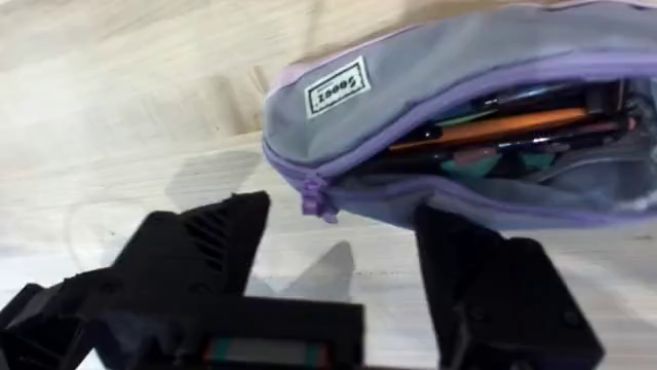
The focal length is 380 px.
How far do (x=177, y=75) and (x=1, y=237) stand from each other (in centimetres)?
32.5

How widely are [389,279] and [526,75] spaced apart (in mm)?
224

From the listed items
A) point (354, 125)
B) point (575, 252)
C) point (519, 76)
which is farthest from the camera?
point (575, 252)

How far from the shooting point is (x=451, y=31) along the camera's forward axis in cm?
15.9

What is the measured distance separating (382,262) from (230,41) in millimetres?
206

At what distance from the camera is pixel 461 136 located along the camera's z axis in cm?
21.0

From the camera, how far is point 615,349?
30.6 centimetres

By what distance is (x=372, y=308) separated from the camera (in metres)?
0.345

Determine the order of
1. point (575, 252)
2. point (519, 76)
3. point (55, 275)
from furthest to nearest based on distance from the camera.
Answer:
point (55, 275)
point (575, 252)
point (519, 76)

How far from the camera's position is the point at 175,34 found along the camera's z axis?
0.258 metres

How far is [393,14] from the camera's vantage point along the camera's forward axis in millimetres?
221

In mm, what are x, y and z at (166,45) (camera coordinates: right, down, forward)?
(-116, -94, 263)

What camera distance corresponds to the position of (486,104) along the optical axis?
0.614 feet

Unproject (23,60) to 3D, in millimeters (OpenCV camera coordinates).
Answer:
(-245, -94, 296)

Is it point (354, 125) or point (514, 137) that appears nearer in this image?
point (354, 125)

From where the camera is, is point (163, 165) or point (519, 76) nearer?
point (519, 76)

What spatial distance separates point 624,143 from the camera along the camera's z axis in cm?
18.1

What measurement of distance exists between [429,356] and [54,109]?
39.8cm

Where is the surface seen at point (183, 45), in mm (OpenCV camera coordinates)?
(-104, -93, 260)

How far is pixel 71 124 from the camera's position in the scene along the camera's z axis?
0.317 m

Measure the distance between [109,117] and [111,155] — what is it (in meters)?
0.037

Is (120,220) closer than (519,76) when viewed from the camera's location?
No

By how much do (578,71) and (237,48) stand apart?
0.654ft
